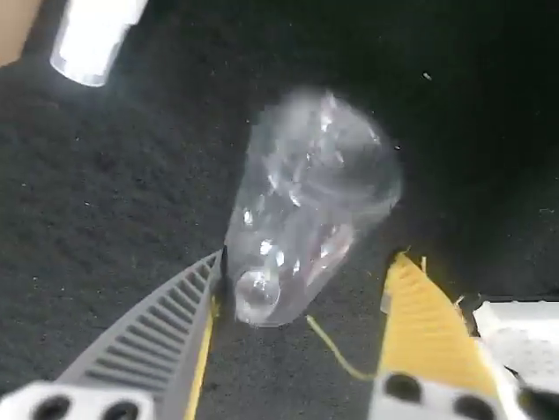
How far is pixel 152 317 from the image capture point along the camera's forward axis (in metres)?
0.098

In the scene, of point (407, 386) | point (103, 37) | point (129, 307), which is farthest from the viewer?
point (129, 307)

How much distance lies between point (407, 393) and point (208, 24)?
13.6 centimetres

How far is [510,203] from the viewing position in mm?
187

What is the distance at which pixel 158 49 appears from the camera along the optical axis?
15.2cm

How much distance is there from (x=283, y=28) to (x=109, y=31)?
2.43 inches

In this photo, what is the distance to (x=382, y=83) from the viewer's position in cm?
16.1

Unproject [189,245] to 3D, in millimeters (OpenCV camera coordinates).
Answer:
(-43, 17, 192)

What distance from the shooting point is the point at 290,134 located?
0.160 meters

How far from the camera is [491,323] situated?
0.693ft

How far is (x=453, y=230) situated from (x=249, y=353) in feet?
0.409

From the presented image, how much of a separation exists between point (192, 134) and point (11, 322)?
0.146m

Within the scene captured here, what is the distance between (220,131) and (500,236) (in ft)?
0.461

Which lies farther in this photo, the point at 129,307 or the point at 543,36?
the point at 129,307

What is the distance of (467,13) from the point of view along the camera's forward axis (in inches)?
5.91

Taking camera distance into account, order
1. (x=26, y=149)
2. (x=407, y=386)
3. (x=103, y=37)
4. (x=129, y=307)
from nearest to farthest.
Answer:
(x=407, y=386) < (x=103, y=37) < (x=26, y=149) < (x=129, y=307)

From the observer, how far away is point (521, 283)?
0.685 ft

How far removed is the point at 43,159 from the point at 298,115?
0.363 ft

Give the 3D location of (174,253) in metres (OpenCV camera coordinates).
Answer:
(-0.051, 0.021, 0.193)

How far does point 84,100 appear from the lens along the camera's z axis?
15.9 cm

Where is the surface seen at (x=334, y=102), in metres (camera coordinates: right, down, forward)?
(0.022, -0.043, 0.162)

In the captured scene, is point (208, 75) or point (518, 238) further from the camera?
point (518, 238)

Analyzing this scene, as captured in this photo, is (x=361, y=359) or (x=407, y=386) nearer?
(x=407, y=386)
